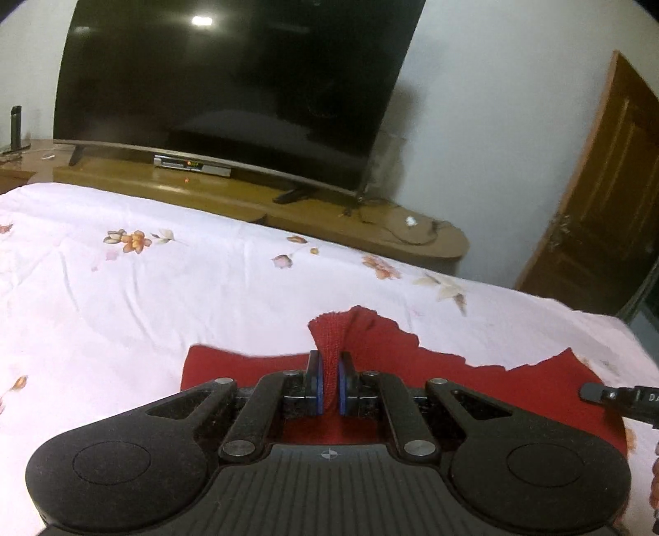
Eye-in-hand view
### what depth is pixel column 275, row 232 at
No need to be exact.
~51 centimeters

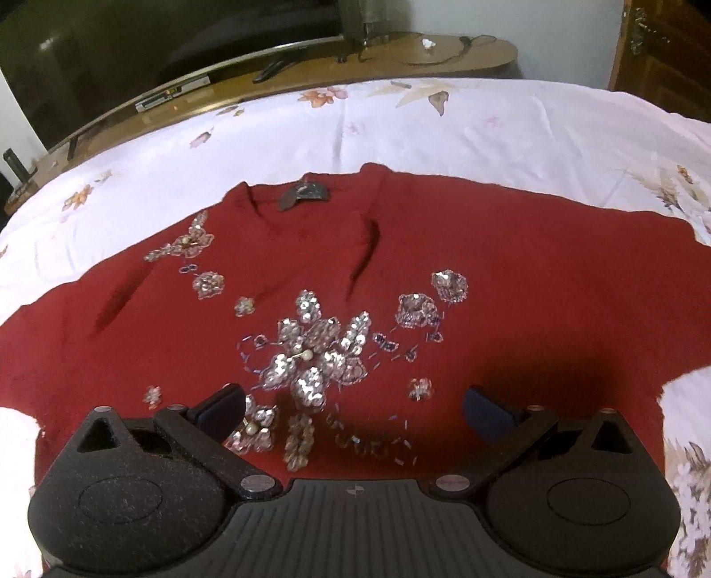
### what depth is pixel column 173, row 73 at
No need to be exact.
~66 centimeters

